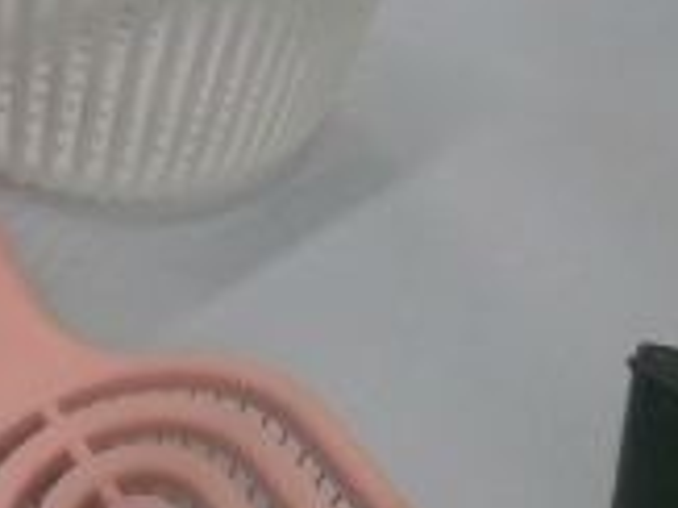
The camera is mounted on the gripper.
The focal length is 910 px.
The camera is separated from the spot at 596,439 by 9.0 inches.
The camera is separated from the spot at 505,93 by 12.4 inches.
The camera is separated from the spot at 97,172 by 8.0 inches.
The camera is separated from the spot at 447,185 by 10.7 inches.
